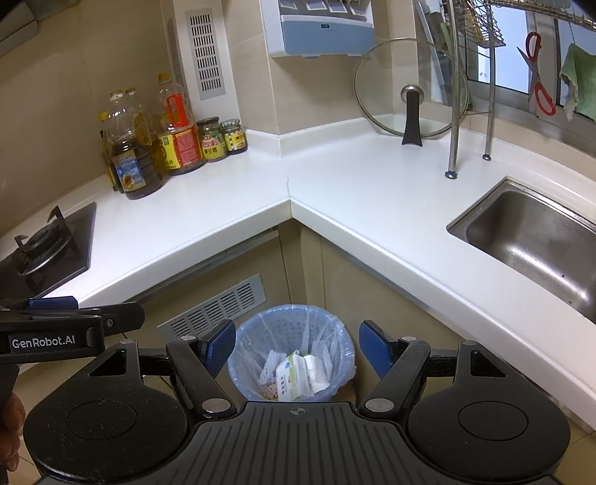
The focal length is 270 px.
- distance the white counter at (373, 187) to the surface at (201, 213): 0.32 m.
- straight-line distance the surface at (229, 289) to the surface at (211, 218): 0.14 m.
